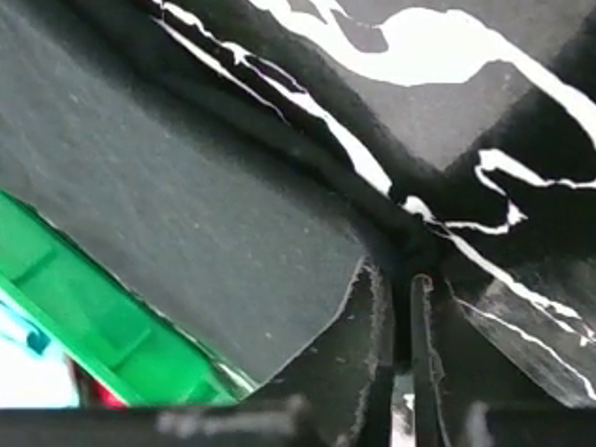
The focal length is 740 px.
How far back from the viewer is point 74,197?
0.323 metres

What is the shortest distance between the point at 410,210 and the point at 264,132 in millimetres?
35

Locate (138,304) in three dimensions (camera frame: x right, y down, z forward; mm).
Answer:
(-126, 65, 628)

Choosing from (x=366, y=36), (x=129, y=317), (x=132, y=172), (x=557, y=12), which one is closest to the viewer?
(x=557, y=12)

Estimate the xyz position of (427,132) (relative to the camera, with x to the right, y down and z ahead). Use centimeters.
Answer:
(2.0, -1.4, 11.1)

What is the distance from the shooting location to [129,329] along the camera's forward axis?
61.6cm

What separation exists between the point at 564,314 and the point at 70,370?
23.20 inches

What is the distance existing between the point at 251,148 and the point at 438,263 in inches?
1.79

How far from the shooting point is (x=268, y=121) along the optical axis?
0.486 ft

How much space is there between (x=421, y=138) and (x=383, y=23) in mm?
22

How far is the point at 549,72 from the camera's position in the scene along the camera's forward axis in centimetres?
8.1

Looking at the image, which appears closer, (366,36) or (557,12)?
(557,12)

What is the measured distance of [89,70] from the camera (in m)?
0.175

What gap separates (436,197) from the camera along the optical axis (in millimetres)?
124

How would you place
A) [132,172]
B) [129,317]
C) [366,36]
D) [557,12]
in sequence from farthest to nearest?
[129,317] > [132,172] > [366,36] > [557,12]

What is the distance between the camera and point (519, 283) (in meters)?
0.126

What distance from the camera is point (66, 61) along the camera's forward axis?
0.181 m

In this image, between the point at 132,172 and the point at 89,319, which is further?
the point at 89,319

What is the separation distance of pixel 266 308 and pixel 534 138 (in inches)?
6.46

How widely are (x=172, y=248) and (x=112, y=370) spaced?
13.82 inches

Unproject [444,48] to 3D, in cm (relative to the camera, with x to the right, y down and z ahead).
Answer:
(1.9, -2.2, 9.2)

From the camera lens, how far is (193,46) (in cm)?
15.0
